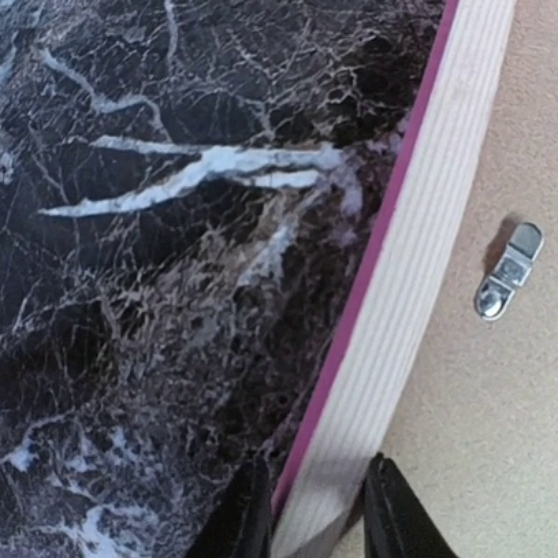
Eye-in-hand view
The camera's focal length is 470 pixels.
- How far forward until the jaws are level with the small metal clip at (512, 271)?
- 31 mm
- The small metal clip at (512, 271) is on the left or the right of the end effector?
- right
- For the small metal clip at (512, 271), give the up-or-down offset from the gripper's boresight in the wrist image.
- up: 35 mm
